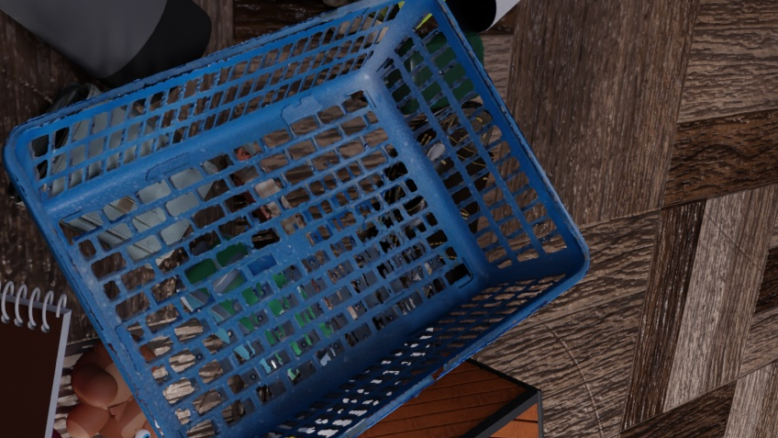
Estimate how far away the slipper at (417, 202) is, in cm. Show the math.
Edge pixels: (476, 97), (447, 283)
Physical size across the view ≈ 18.1 cm
Size in the image = √((476 - 447)² + (283 - 97)²) = 188 px
Focal length ≈ 840 px
Depth = focal length · physical size / size in the image = 840 · 18.1 / 188 = 80.9 cm
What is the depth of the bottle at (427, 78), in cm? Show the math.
Edge pixels: (383, 67), (481, 66)
Physical size across the view ≈ 8.6 cm
Size in the image = √((481 - 383)² + (67 - 66)²) = 98 px
Depth = focal length · physical size / size in the image = 840 · 8.6 / 98 = 73.7 cm
